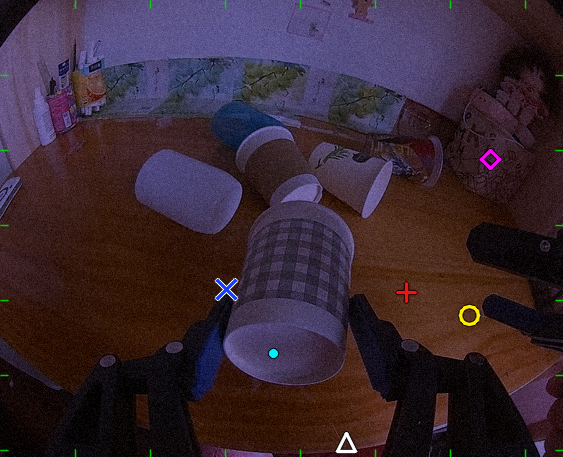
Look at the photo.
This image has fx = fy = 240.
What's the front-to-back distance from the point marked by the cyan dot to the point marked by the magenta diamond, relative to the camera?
25.2 cm

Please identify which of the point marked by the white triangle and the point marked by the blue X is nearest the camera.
the point marked by the white triangle

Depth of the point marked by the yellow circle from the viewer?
20.0 cm

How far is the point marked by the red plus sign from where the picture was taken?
21.2 cm

